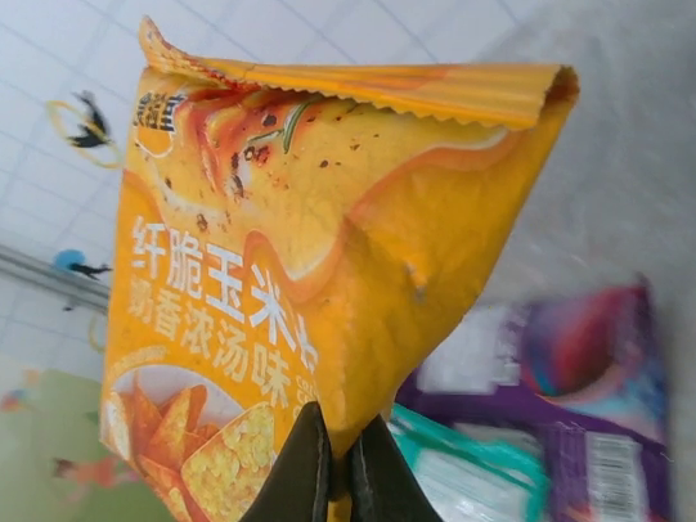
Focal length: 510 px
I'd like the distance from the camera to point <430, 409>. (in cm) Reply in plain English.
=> Close to 30.5 centimeters.
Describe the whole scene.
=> A dark-tipped gripper holds up a yellow-orange snack bag that fills much of the view. Behind it on the right are a purple package with a barcode and a teal package near a greyish surface. The blurry background on the left has a pale surface with a grid of lines, a few small colourful shapes and a pale green area.
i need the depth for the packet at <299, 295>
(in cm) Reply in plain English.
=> Depth: 8.9 centimeters.
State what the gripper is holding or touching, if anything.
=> The gripper is holding a yellow-orange snack bag with Chinese writing and a picture of chips on it.
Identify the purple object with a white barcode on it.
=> It is a packaged product, apparently a purple packet with a barcode label.
